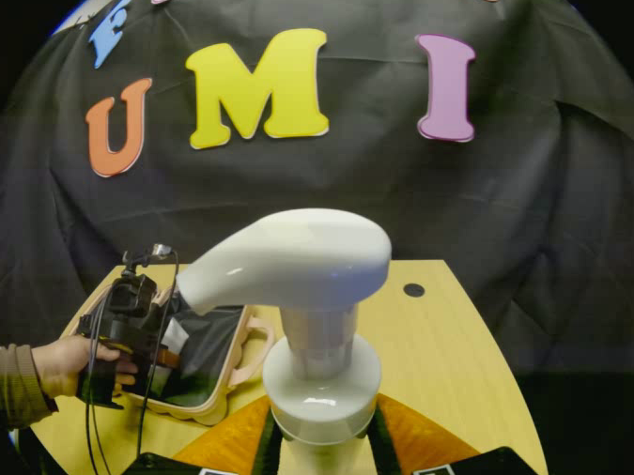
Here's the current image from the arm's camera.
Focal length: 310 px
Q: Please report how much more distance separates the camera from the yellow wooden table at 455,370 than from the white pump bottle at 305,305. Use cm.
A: around 39.7 centimetres
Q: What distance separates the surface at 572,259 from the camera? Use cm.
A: around 73.9 centimetres
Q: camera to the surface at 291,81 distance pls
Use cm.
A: around 64.3 centimetres
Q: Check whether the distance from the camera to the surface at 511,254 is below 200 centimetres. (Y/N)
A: Y
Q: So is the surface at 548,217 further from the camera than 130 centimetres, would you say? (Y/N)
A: N
